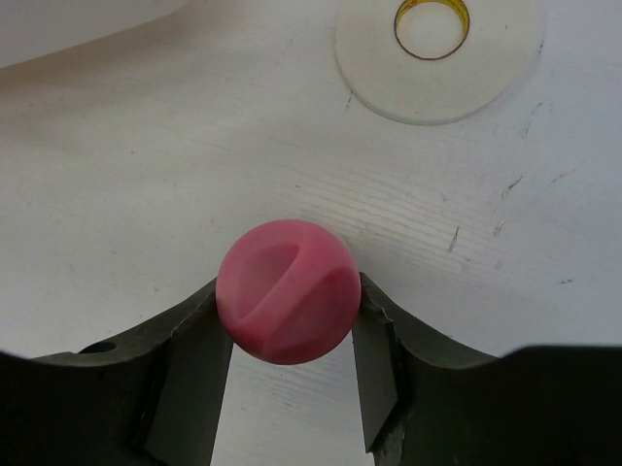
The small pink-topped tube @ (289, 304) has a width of 5 centimetres.
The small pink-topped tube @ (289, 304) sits 11 centimetres from the camera.
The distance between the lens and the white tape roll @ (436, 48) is 22 centimetres.
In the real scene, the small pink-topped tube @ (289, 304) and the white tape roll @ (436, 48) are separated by 18 centimetres, point to point.
